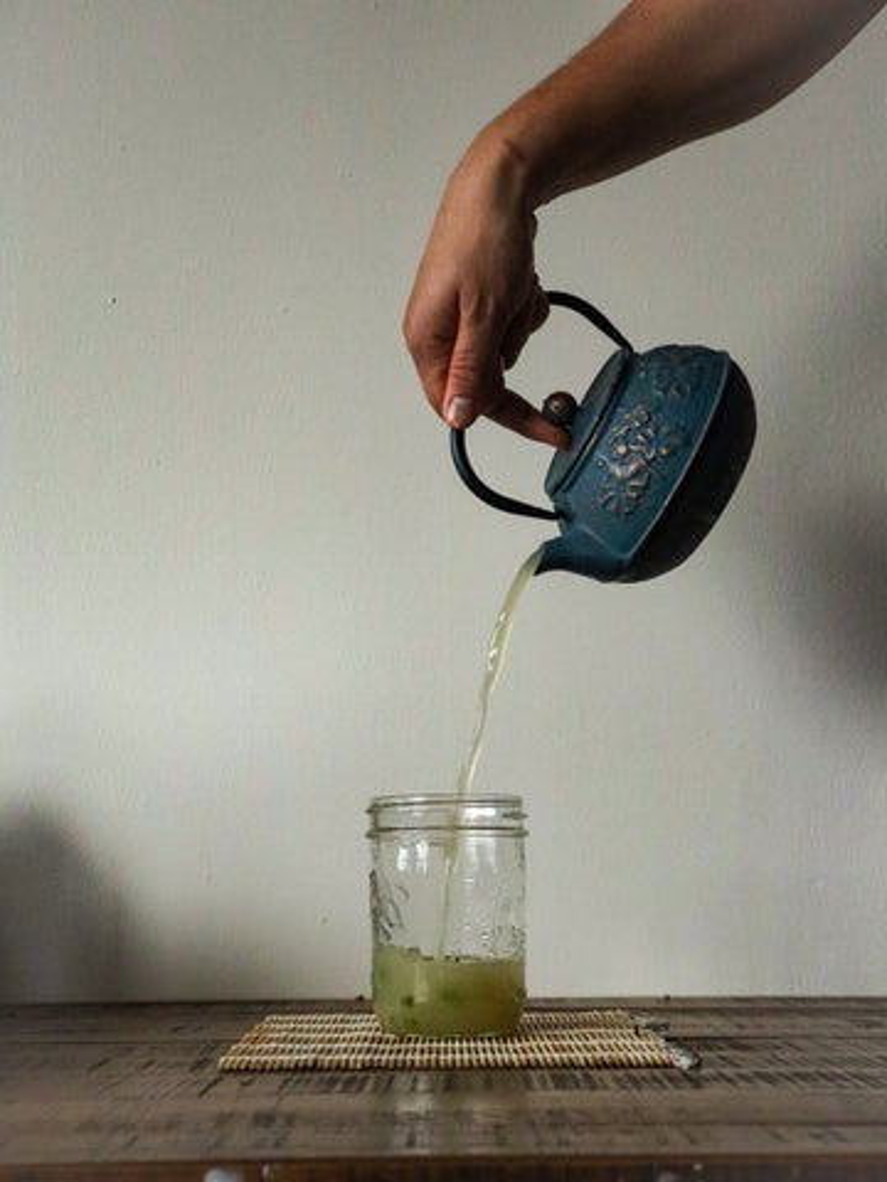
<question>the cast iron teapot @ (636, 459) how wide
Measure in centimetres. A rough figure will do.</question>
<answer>15 cm</answer>
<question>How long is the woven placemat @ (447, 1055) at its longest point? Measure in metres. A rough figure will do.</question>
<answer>0.23 m</answer>
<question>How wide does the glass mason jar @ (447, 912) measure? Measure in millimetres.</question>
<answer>79 mm</answer>
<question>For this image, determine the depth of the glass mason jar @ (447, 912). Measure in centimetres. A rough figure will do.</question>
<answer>109 cm</answer>
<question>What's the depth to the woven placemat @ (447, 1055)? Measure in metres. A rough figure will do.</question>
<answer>1.00 m</answer>
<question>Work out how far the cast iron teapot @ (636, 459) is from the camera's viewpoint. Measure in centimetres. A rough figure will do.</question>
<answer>107 cm</answer>
